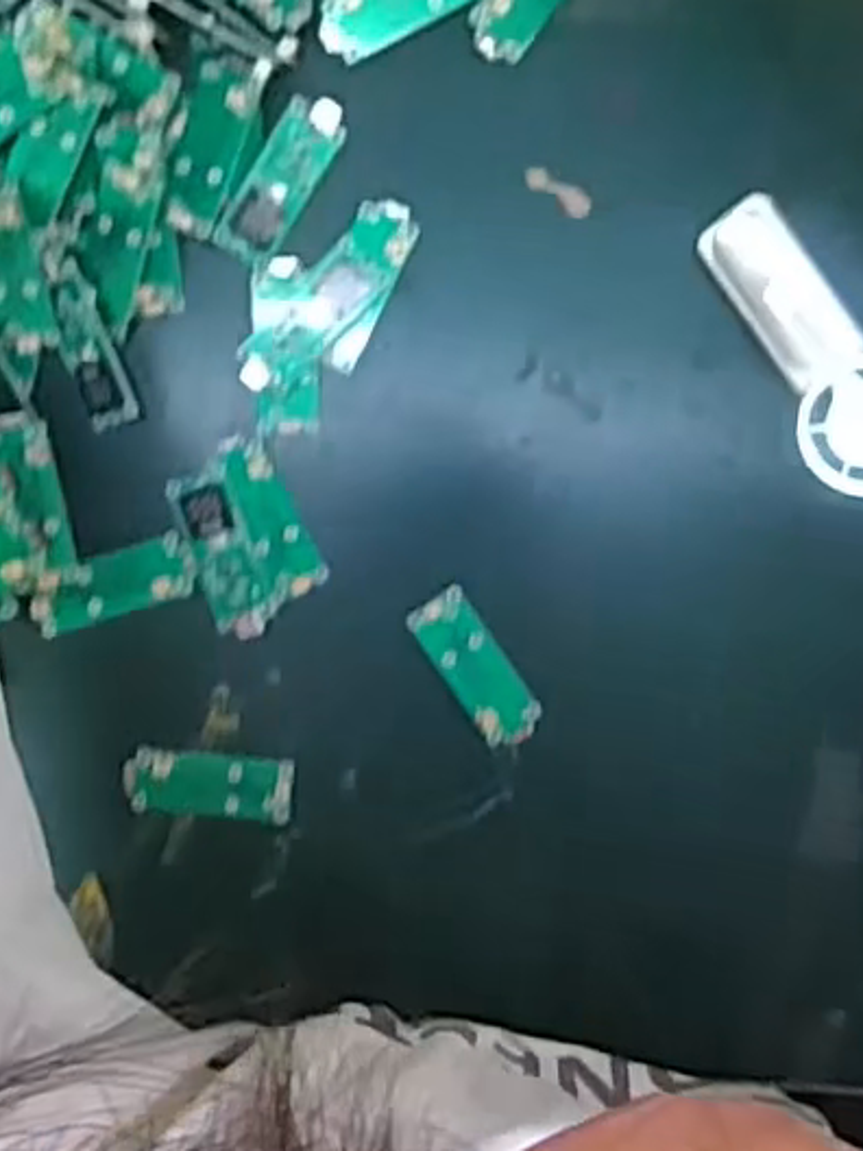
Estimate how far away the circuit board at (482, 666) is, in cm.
40.6
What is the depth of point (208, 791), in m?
0.402
